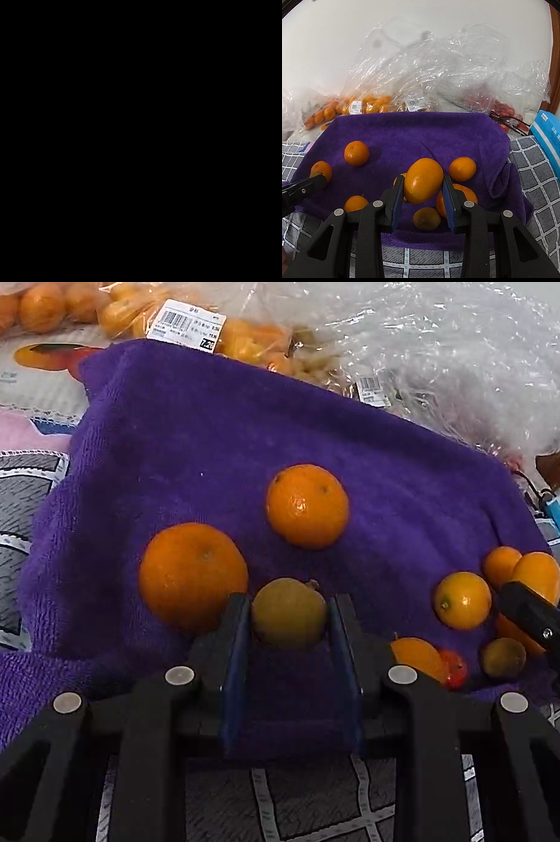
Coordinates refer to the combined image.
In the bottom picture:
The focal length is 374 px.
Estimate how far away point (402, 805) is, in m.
0.05
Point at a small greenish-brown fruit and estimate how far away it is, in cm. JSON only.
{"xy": [289, 615], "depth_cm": 11.0}
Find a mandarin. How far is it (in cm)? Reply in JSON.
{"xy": [193, 575], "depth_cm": 11.9}
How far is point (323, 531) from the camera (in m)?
0.17
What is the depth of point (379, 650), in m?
0.09
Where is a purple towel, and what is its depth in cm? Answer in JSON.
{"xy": [198, 427], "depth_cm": 20.2}
